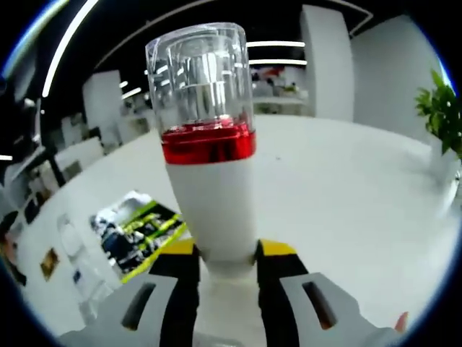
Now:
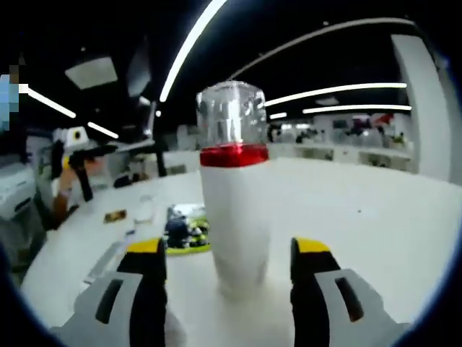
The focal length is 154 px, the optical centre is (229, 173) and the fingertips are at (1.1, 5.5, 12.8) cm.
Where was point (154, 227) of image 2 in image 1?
[91, 255]
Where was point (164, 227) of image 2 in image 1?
[102, 249]
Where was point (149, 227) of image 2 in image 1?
[86, 258]
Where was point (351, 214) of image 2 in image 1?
[270, 163]
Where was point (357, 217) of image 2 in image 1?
[277, 166]
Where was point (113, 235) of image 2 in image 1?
[66, 291]
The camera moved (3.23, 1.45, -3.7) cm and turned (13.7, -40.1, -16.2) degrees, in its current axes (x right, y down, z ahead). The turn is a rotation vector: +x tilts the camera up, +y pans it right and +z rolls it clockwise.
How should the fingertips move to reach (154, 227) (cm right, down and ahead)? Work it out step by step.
Same point in image 1: (91, 255)
Lens distortion: too large to triangulate
Depth by eye ≈ 23.7 cm
Right of the camera ≈ -13.1 cm
Down from the camera ≈ 9.5 cm
From the fingertips = (right, down, depth) - fingertips = (-13.1, 9.5, 23.7) - (1.1, 5.5, 12.8) = (-14.2, 4.0, 10.9) cm
Between the fingers? no
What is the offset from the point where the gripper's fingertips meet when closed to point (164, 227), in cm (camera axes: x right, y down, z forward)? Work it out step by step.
Same point in image 1: (102, 249)
Lens distortion: too large to triangulate
Depth by eye ≈ 23.8 cm
Right of the camera ≈ -11.1 cm
Down from the camera ≈ 9.3 cm
From the fingertips = (right, down, depth) - fingertips = (-11.1, 9.3, 23.8) - (1.1, 5.5, 12.8) = (-12.2, 3.8, 11.0) cm
Between the fingers? no
